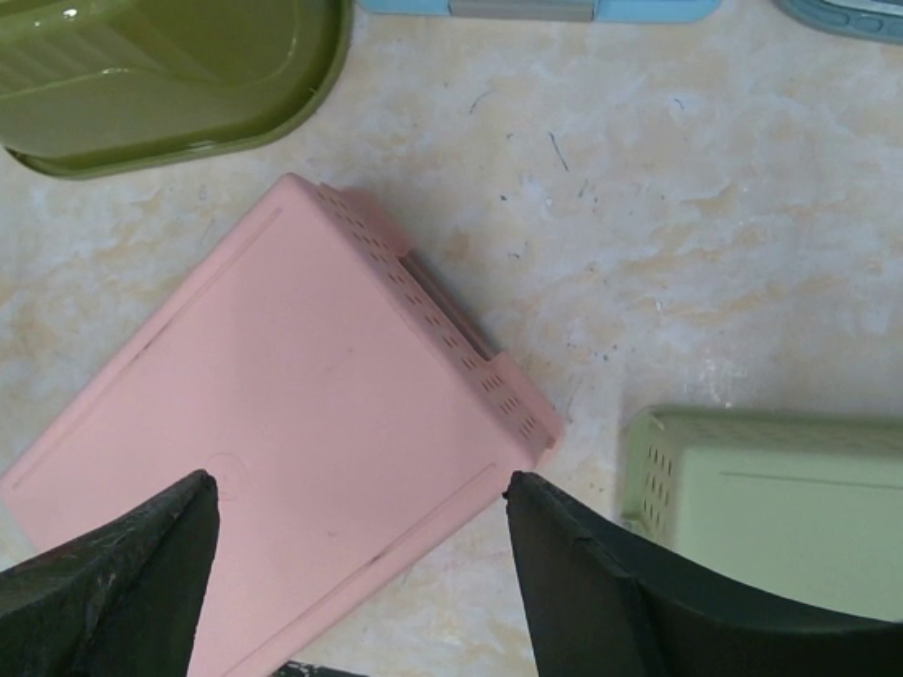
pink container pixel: <269, 438>
